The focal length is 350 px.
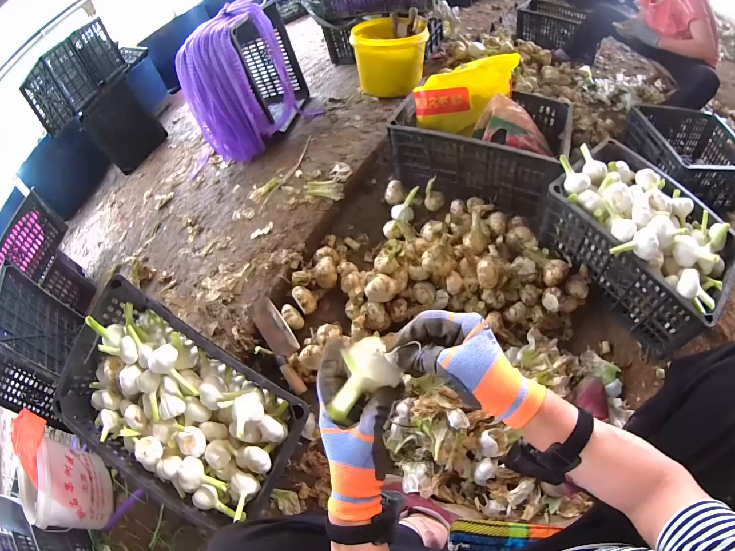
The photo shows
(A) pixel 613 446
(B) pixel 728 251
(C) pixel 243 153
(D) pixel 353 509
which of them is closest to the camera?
(A) pixel 613 446

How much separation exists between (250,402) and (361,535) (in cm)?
30.3

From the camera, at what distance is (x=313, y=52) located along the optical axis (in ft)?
4.98

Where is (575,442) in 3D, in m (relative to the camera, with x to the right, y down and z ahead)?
(0.187, 0.152, 0.255)

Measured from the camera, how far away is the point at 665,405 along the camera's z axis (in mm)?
315

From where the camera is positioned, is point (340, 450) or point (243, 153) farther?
point (243, 153)

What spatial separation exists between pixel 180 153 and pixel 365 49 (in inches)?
34.55

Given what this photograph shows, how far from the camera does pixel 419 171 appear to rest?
90.4 centimetres

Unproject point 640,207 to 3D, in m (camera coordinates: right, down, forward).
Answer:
(0.529, -0.152, 0.534)

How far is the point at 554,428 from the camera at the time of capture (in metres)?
0.26

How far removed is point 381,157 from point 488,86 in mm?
408

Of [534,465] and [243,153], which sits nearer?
[534,465]

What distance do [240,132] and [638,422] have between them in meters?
1.22

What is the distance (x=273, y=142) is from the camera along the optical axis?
1125 millimetres

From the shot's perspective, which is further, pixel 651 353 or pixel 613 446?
pixel 651 353

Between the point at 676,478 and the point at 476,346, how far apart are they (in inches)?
9.76

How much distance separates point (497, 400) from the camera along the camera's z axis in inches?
10.86

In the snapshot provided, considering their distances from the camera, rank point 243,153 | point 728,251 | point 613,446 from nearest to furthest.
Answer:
point 613,446
point 728,251
point 243,153

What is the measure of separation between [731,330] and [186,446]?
4.144 ft

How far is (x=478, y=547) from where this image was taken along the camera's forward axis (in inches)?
16.02

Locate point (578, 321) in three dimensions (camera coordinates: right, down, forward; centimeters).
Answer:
(48.3, 10.1, 70.4)

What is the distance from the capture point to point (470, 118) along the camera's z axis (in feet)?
2.65

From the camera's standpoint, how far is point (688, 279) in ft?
1.46
